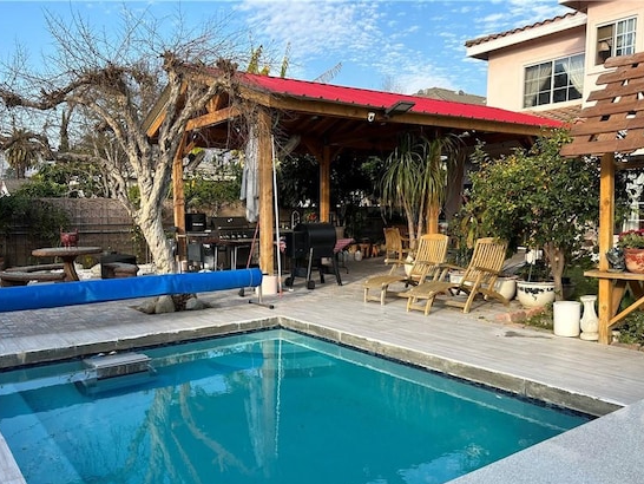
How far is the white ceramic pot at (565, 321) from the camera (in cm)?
596.1
